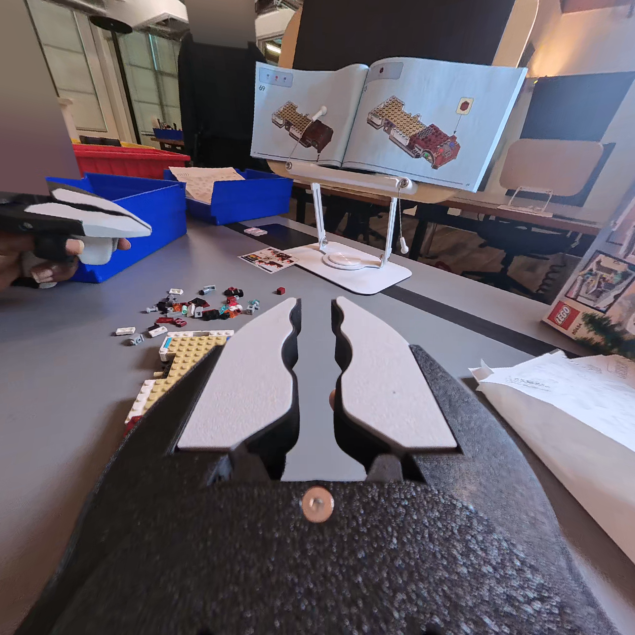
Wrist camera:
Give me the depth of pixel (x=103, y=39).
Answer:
Estimated at 4.99 m.
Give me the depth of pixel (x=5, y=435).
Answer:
Estimated at 0.19 m.
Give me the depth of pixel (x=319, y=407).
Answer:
Estimated at 0.23 m.
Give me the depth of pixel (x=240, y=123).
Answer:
Estimated at 1.19 m.
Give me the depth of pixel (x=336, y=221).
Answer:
Estimated at 2.31 m.
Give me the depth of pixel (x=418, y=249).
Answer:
Estimated at 2.02 m.
